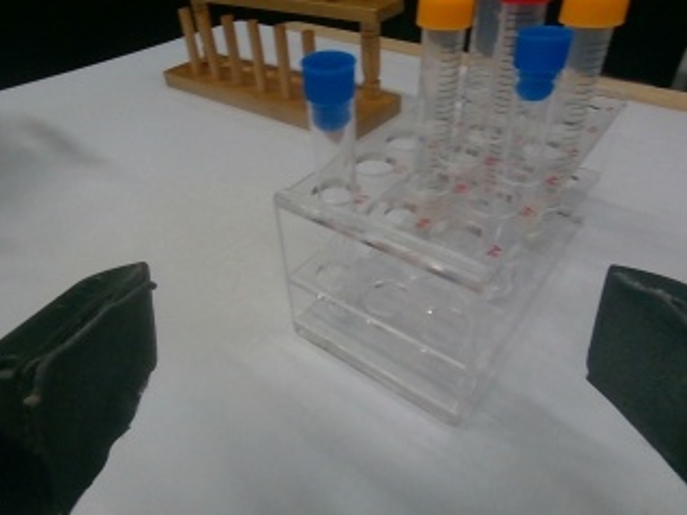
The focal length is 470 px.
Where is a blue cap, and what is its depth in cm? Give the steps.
Pixel: (544, 41)
Edge pixels: (513, 57), (562, 67)
Span in the image = sqrt((562 - 513)^2 + (67 - 57)^2) = 50 px
True span: about 1.5 cm
Distance from the camera = focal length * true span / span in the image = 470 * 1.5 / 50 = 14.1 cm
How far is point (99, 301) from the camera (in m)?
0.072
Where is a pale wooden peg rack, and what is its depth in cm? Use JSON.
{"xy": [243, 82], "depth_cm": 41.7}
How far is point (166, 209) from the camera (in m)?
0.299
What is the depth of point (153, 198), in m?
0.310
